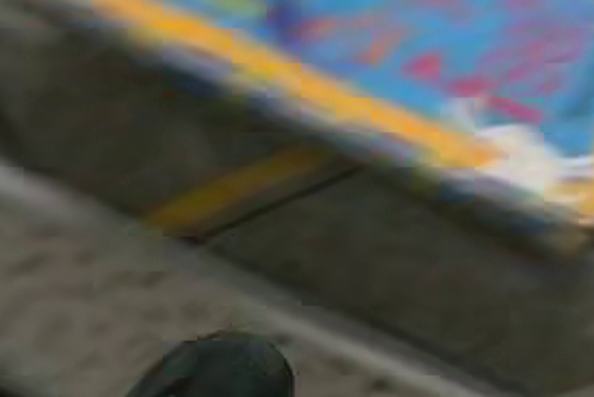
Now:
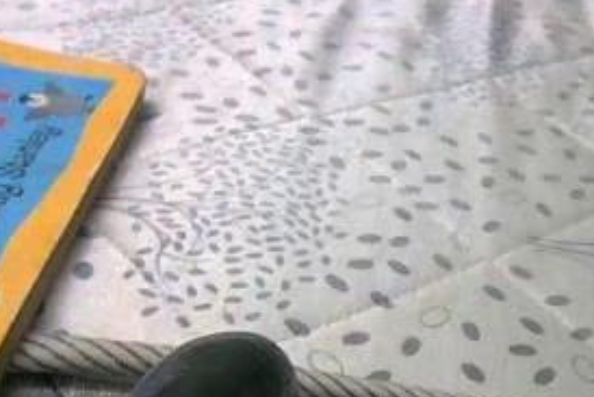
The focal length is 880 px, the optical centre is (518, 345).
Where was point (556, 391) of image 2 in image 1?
out of view
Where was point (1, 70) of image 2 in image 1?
out of view
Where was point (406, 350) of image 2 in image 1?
out of view
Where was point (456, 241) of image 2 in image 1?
out of view
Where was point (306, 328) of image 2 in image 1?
out of view
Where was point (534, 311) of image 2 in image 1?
out of view
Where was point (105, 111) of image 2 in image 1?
out of view
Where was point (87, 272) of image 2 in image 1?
out of view
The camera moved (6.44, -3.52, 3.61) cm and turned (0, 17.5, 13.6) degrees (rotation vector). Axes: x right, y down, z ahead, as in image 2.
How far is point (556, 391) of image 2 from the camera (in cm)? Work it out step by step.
Same point in image 1: out of view, so can't triangulate
Depth ≈ 26.6 cm
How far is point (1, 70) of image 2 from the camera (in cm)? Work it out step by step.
Same point in image 1: out of view, so can't triangulate
Depth ≈ 29.5 cm
